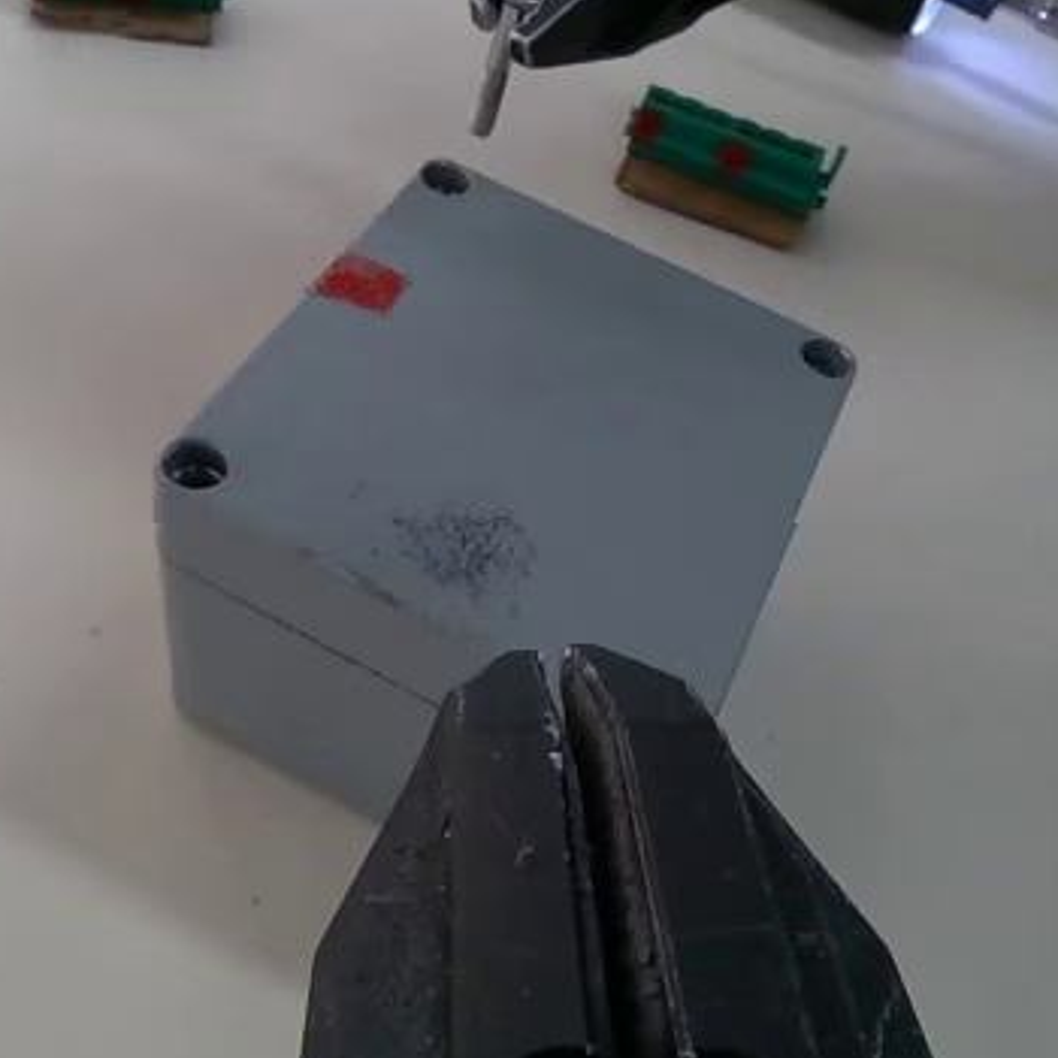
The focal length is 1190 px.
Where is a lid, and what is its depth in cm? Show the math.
Pixel: (515, 427)
Endpoints: (261, 345), (769, 586)
Apparent size = sqrt((769 - 261)^2 + (586 - 345)^2) = 562 px
Real size ≈ 7.2 cm
Distance from the camera = focal length * real size / apparent size = 1190 * 7.2 / 562 = 15.2 cm
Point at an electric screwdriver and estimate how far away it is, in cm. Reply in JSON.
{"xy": [1035, 16], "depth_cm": 32.8}
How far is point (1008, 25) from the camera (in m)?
0.357
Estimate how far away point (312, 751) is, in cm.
17.4
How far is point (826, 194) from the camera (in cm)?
27.5
